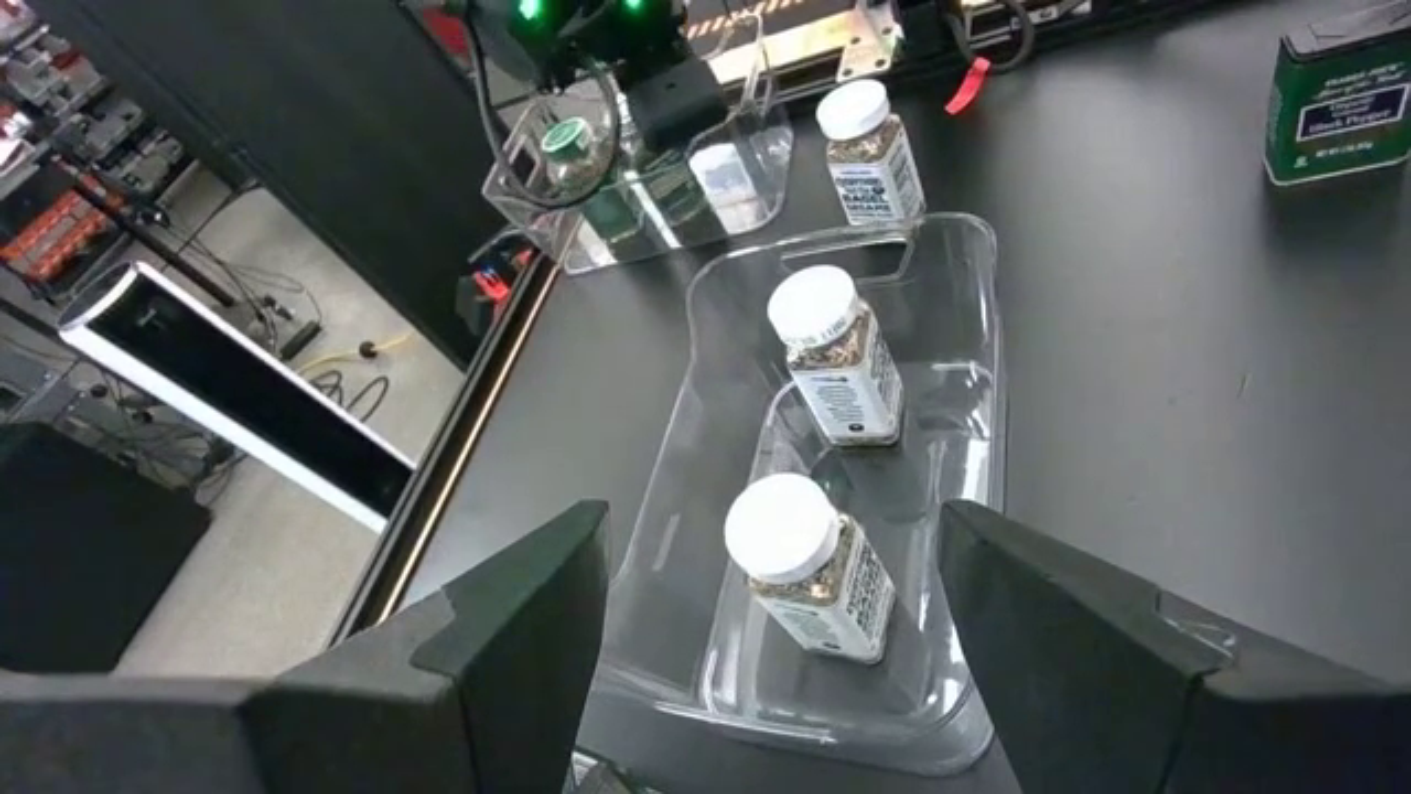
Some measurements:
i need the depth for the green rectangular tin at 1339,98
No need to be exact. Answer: 14 in
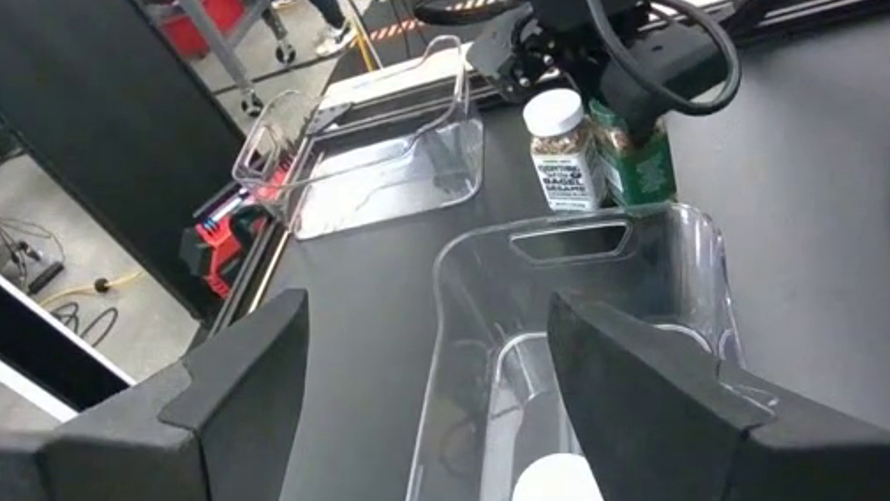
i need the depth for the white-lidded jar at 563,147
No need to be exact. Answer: 17 in
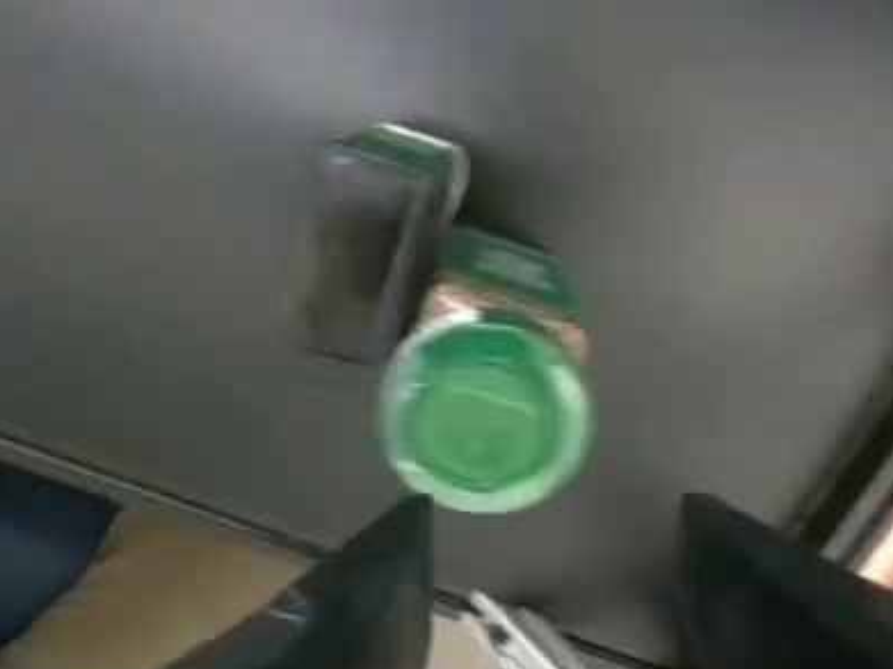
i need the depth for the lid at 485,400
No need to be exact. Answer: 6 in
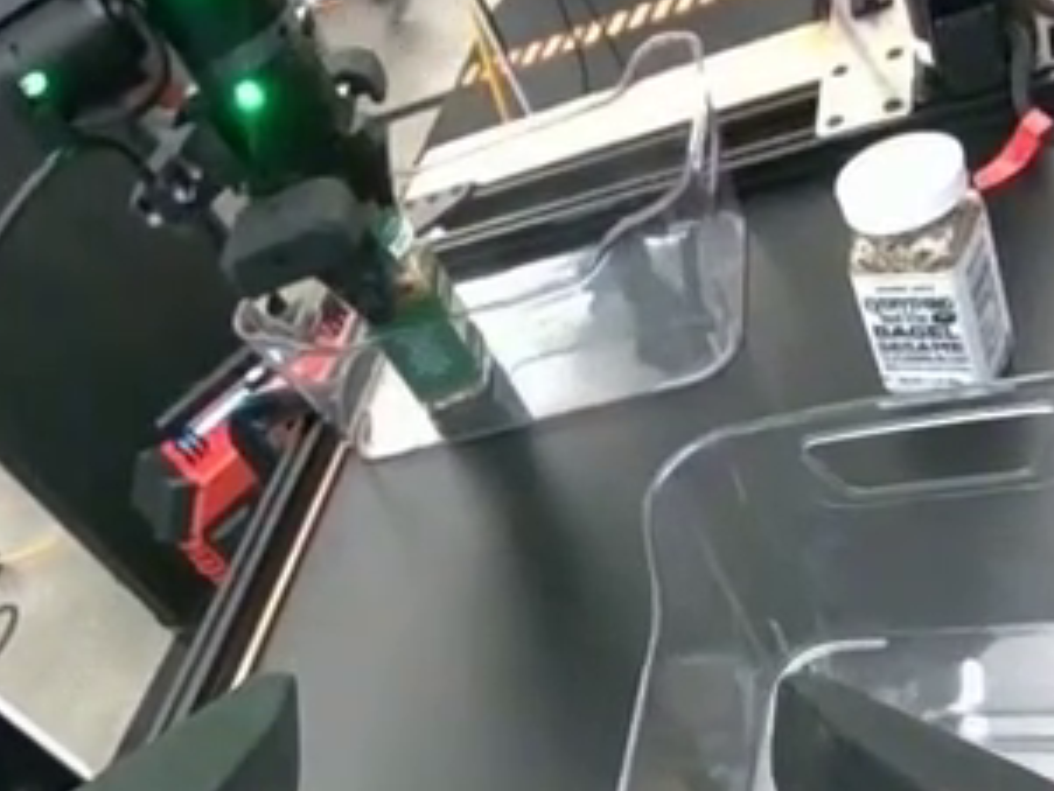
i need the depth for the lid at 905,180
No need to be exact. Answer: 16 in
